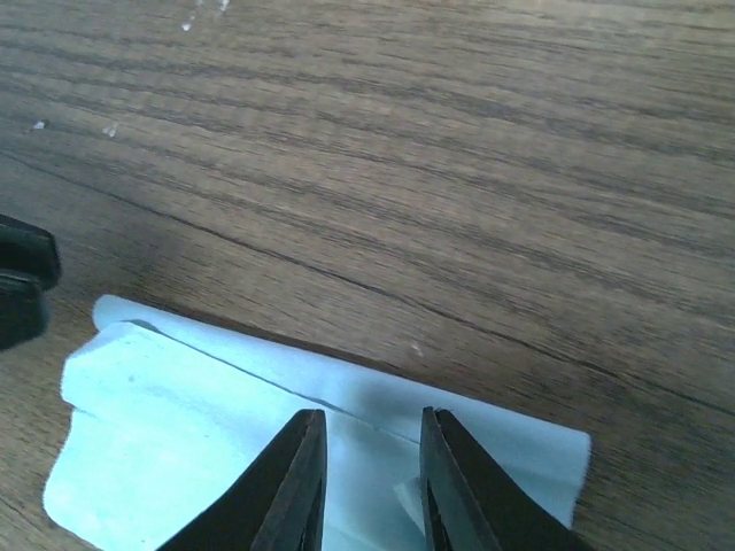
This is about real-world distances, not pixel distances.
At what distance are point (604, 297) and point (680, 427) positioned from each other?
32 millimetres

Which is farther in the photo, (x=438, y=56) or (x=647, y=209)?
(x=438, y=56)

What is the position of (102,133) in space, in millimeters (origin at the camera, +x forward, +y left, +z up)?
(160, 95, 51)

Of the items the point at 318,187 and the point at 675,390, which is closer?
the point at 675,390

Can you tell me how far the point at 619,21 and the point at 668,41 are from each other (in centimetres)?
1.4

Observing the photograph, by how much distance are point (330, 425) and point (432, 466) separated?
0.035 m

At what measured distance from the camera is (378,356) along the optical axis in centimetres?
11.8

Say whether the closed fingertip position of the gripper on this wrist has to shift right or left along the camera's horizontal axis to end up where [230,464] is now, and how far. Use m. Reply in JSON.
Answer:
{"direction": "left", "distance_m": 0.037}

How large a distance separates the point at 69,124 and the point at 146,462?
12.6cm

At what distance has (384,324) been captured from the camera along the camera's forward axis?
0.120m

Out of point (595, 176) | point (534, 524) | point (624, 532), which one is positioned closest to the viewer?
point (534, 524)

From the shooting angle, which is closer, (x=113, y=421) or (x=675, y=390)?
(x=675, y=390)

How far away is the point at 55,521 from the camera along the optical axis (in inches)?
4.99

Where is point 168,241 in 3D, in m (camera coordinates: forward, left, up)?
(0.142, 0.063, 0.011)

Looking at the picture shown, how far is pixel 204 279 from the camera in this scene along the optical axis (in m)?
0.136

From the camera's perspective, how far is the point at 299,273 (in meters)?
0.129

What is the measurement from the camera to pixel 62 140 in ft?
0.538

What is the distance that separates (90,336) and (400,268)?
0.100 m

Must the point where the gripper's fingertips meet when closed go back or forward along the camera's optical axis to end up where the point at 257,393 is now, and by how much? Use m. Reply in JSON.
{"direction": "forward", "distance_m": 0.025}

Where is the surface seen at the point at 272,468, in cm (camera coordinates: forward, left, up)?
(6.8, 1.4, -3.0)

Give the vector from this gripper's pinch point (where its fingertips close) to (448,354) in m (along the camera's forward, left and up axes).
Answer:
(0.019, -0.020, 0.014)

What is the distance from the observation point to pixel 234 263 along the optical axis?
0.441 ft

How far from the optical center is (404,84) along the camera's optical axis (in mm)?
136

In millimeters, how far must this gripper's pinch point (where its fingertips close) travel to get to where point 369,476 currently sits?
21

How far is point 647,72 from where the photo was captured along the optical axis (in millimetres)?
120

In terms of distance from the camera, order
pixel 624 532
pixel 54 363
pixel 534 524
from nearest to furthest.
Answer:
pixel 534 524 < pixel 624 532 < pixel 54 363

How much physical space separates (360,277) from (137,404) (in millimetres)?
72
